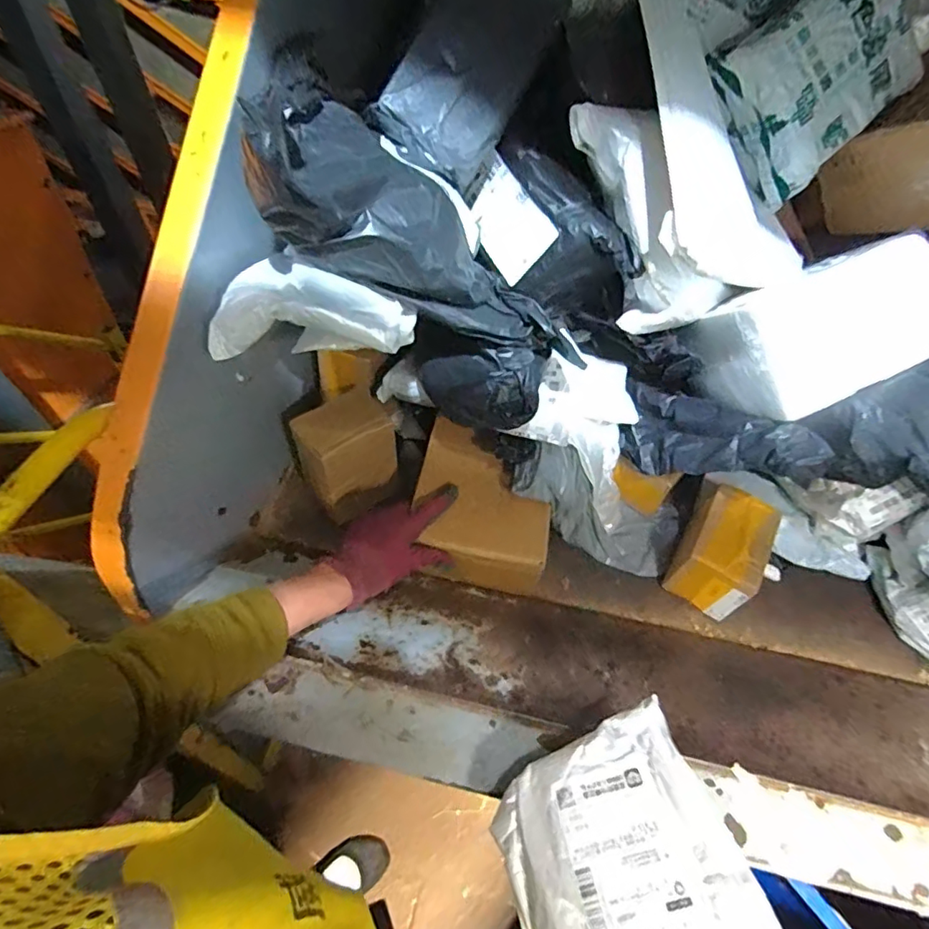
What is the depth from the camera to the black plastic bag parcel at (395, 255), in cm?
50.7
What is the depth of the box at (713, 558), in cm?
66.7
